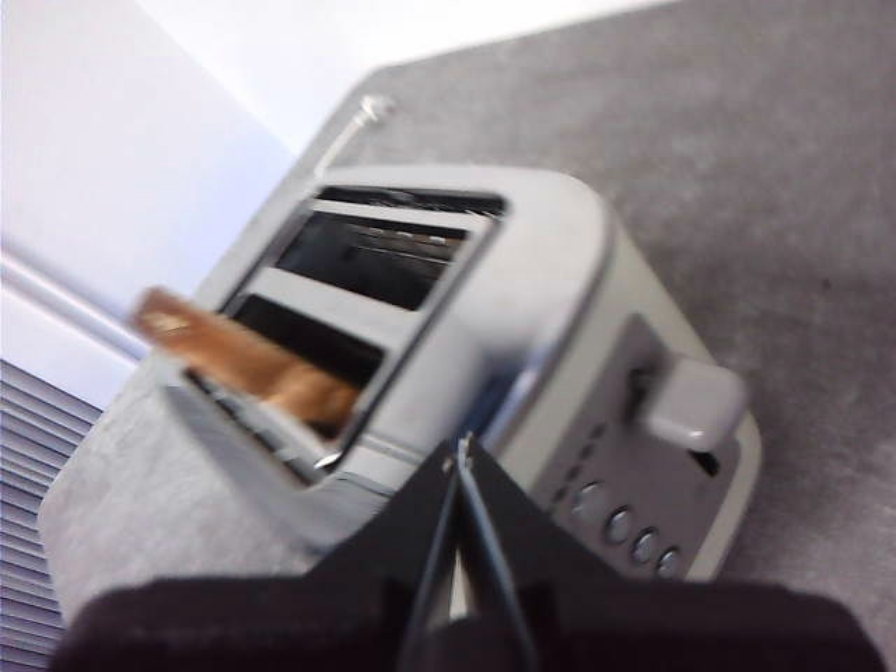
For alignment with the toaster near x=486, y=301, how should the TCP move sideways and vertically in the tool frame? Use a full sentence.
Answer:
Along its own axes, the gripper should go toward the toaster near x=486, y=301 by 8mm right and 10mm up.
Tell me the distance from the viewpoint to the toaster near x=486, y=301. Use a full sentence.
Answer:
Seen from the camera, the toaster near x=486, y=301 lies at a depth of 199mm.
